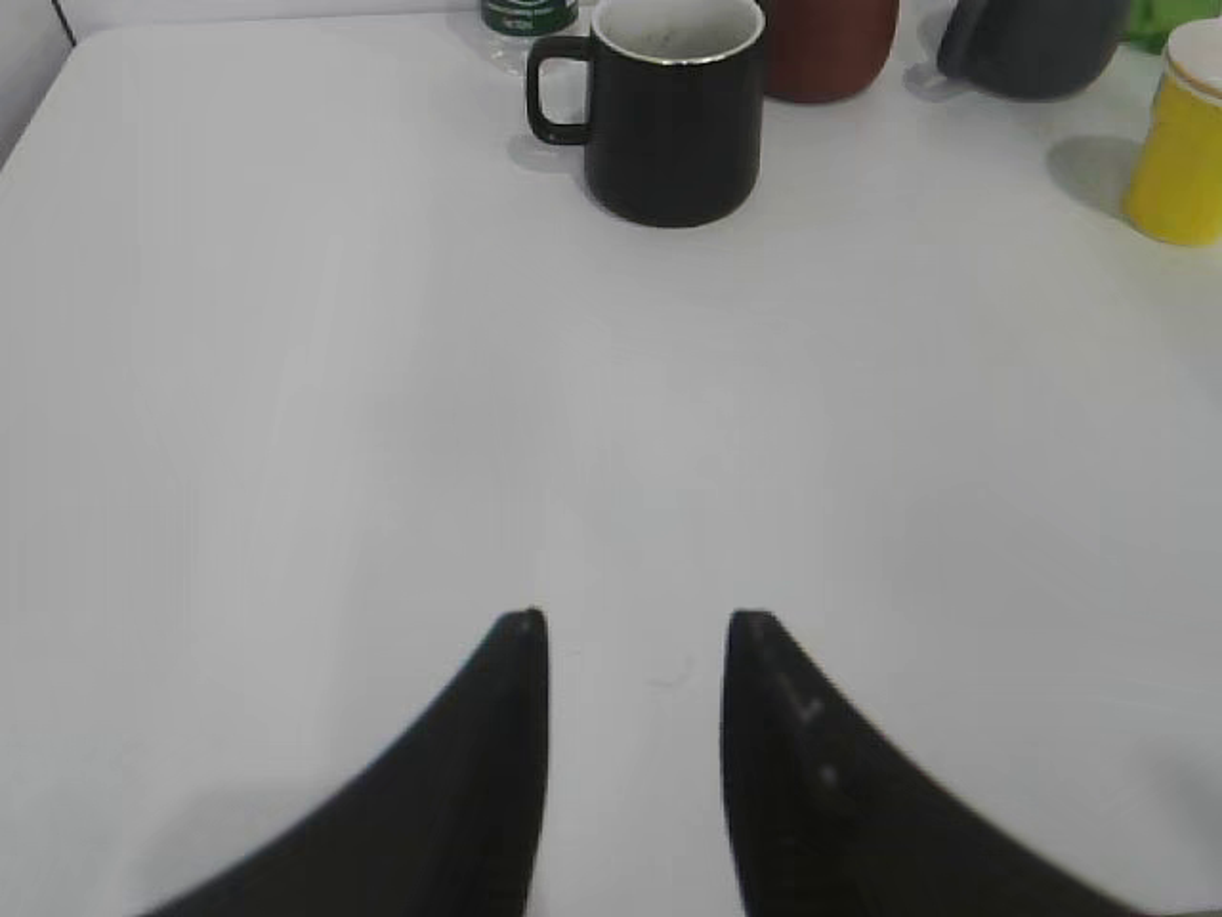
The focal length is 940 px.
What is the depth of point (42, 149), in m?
0.52
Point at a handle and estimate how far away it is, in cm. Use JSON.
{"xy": [558, 46], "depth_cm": 44.9}
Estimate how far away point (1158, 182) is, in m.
0.44
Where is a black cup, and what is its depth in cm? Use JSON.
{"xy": [669, 134], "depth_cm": 43.2}
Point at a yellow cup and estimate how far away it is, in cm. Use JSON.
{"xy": [1173, 201], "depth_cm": 43.5}
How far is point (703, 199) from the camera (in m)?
0.46
